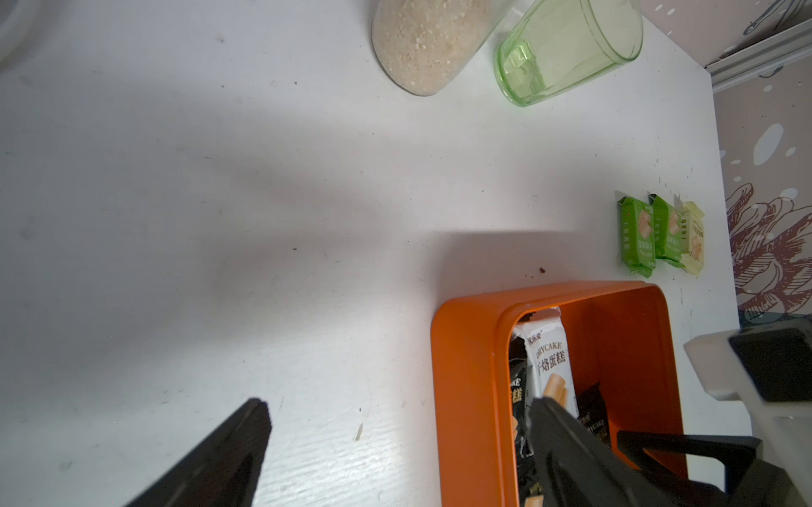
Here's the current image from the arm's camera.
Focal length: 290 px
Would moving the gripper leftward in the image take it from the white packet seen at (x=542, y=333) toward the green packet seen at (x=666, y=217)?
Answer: No
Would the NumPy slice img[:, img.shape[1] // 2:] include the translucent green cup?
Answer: Yes
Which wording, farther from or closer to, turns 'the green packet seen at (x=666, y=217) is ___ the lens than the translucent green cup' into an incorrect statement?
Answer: Closer to
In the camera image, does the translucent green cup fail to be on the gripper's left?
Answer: Yes
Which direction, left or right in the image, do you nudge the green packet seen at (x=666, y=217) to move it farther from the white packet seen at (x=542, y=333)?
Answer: Right
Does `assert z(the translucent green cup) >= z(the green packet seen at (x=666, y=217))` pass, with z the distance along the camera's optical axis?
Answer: No
